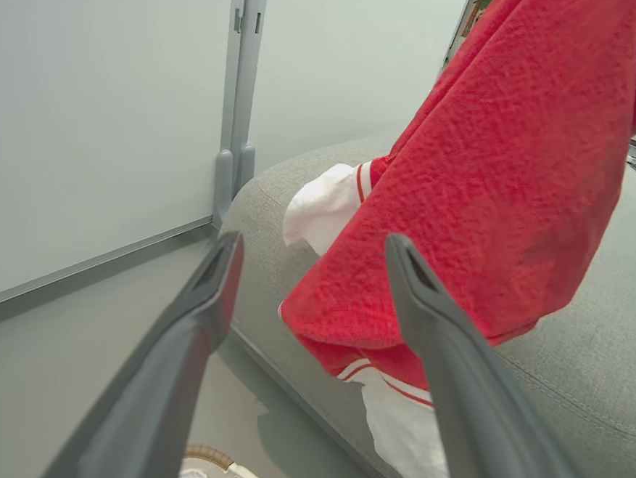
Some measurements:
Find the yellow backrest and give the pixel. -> Yellow backrest not visible.
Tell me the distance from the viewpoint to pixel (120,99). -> 521mm.
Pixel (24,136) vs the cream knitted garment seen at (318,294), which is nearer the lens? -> Can't see any cream knitted garment.
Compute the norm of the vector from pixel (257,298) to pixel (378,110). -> 920mm.
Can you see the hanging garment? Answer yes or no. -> Yes.
